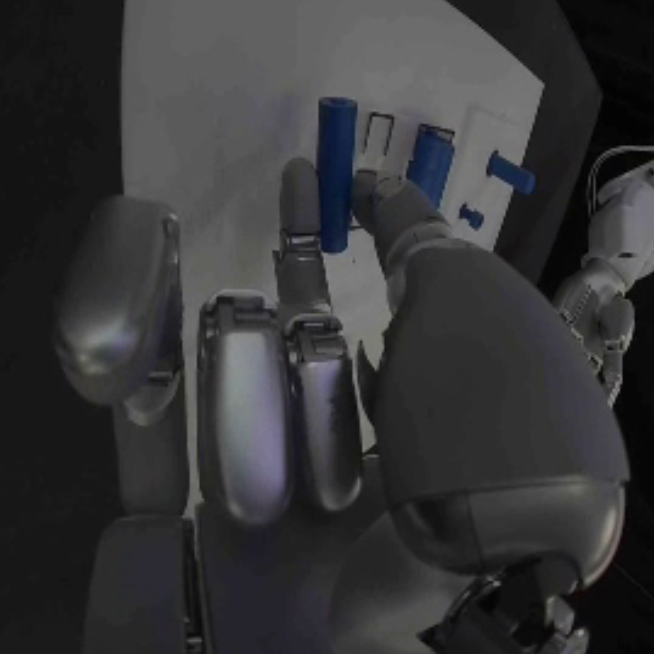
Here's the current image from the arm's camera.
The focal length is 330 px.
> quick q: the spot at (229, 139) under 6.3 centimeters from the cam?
no
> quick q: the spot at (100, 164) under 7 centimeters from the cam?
no
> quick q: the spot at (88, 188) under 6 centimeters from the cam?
no
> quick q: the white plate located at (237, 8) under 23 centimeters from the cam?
yes
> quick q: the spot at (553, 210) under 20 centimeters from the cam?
no
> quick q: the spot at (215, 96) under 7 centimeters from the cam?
no
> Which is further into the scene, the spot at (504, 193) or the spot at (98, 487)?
the spot at (504, 193)
